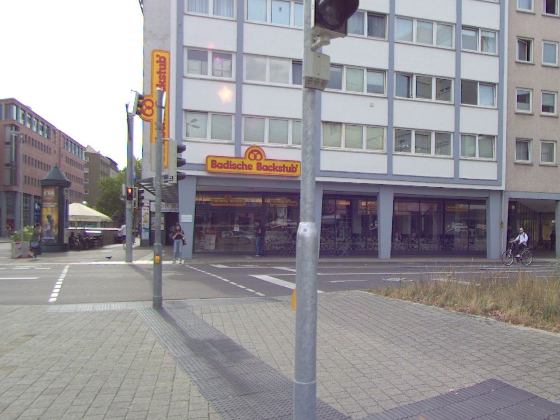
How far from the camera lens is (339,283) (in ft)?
33.1

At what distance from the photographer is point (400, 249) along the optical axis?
23690 millimetres

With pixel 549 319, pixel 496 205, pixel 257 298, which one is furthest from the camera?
pixel 496 205

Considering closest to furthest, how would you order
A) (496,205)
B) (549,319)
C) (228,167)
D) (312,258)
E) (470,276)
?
(312,258) < (549,319) < (470,276) < (228,167) < (496,205)

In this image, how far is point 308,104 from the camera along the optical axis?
10.4 ft

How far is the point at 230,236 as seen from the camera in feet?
96.1

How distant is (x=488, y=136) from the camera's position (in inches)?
931

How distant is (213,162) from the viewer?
813 inches

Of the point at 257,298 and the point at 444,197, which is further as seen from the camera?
the point at 444,197

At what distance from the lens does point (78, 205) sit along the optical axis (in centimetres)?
3307

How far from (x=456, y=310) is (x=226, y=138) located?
15920mm

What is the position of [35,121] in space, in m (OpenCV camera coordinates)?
(-42.01, -14.61, 80.77)

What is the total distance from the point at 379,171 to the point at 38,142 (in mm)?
76256

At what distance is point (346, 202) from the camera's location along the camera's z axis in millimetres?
27570

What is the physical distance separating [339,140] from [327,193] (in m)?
8.11

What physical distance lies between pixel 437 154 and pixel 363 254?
22.5 feet

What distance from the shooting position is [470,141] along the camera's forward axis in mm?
23395

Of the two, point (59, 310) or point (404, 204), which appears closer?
point (59, 310)

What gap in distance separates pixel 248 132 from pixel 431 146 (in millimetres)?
9698

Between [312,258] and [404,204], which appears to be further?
[404,204]

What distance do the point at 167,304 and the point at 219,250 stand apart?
12.6 meters

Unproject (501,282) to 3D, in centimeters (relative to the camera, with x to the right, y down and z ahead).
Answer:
(462, 146, 870)

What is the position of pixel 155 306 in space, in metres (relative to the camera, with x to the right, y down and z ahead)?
(-2.32, 1.75, 8.39)
